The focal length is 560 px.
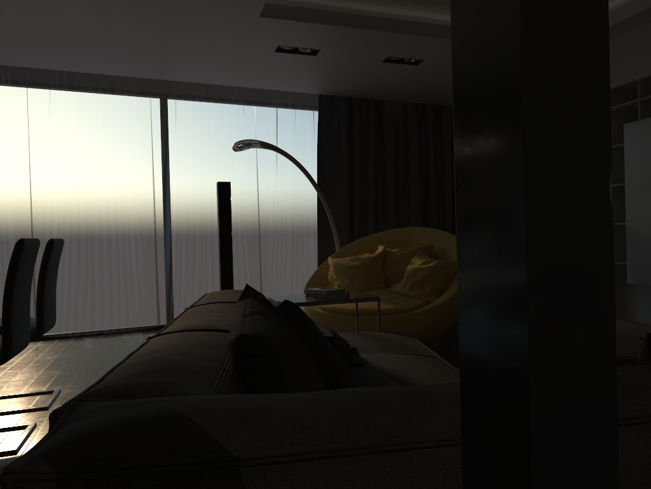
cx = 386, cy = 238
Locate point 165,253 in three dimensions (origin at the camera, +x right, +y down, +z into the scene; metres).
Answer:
(-2.35, 0.15, 5.93)

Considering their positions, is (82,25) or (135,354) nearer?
(135,354)

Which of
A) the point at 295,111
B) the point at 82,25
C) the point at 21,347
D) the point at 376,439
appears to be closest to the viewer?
the point at 376,439

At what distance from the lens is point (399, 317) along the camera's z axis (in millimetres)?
4228

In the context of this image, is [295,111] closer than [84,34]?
No

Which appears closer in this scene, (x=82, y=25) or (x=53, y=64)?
(x=82, y=25)

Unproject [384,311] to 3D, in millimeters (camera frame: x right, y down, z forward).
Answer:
(-21, 550, 4270)

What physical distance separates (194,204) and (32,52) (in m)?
2.01

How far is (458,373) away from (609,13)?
344 cm

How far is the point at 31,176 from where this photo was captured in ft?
17.6

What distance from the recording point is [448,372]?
2129 millimetres

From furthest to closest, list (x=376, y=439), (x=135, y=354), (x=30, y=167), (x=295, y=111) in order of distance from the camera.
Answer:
(x=295, y=111), (x=30, y=167), (x=135, y=354), (x=376, y=439)

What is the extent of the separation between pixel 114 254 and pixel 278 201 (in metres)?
1.81

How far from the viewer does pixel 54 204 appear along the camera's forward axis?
543cm

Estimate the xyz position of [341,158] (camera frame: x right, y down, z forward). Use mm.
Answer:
(-525, -915, 6402)

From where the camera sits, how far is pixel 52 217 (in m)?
5.40

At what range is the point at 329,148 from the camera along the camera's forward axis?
21.0 ft

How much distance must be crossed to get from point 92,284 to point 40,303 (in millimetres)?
2621

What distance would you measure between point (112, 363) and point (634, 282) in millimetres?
4123

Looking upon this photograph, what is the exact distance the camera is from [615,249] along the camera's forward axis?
467 cm

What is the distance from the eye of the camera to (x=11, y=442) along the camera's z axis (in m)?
2.66

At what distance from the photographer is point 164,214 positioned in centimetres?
595

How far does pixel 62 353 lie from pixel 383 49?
374cm
